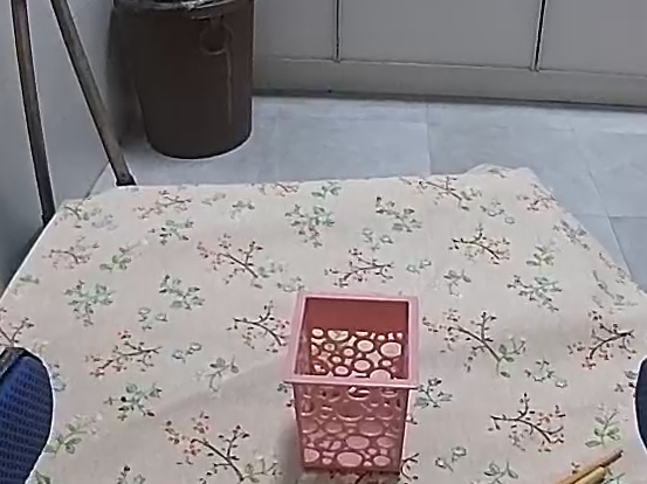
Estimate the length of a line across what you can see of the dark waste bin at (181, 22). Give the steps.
Actual size ≈ 23.1 cm
Opposite edges: (123, 60), (252, 60)
Size in pixels = 252 − 123 = 129 px
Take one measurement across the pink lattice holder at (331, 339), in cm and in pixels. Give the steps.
Actual size ≈ 7.3 cm
Opposite edges: (290, 383), (417, 383)
Size in pixels = 417 − 290 = 127 px
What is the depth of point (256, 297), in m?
0.593
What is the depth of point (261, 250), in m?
0.646
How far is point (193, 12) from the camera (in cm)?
114.1
